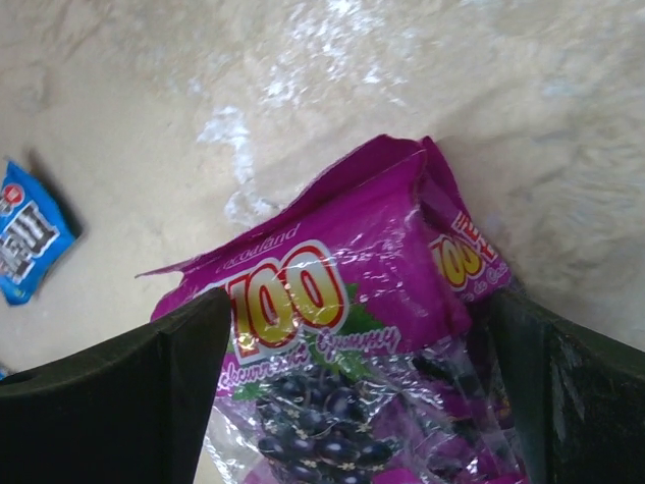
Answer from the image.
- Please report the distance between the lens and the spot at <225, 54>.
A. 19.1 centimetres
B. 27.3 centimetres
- A
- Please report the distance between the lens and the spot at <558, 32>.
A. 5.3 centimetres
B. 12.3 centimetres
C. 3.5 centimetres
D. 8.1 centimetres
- B
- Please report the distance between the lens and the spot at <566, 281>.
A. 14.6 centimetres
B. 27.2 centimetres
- A
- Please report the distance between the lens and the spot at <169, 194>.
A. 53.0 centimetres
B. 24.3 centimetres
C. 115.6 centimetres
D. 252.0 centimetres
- B
